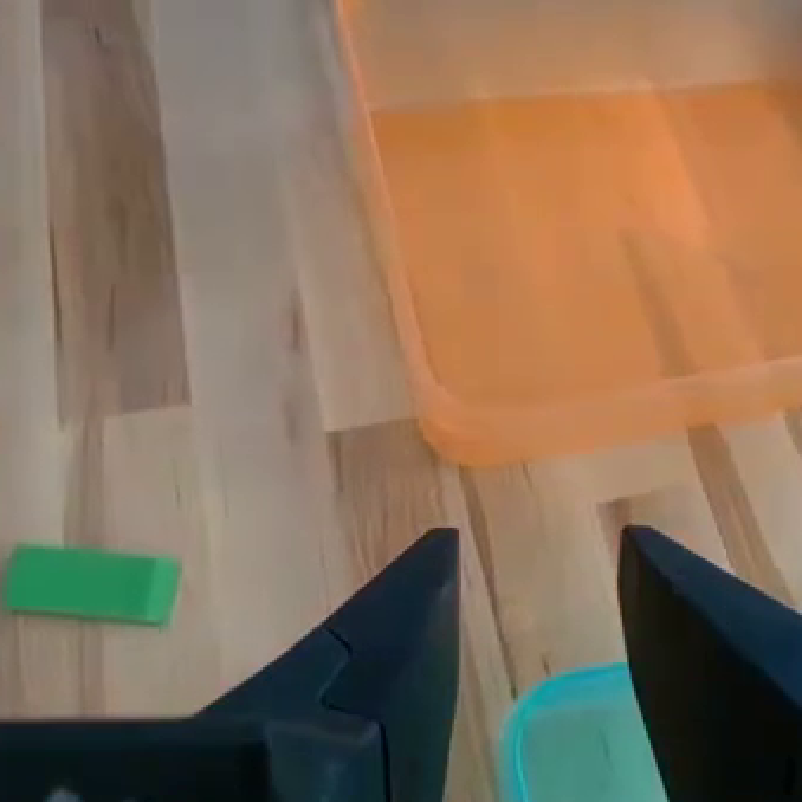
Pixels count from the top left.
<question>Moving sideways at a steady speed, the green eraser would exit the picture quickest by heading which way, right or left?
A) left
B) right</question>
<answer>A</answer>
<question>Which way should the gripper drift, right or left, to steer clear of the green eraser?
A) left
B) right</question>
<answer>B</answer>
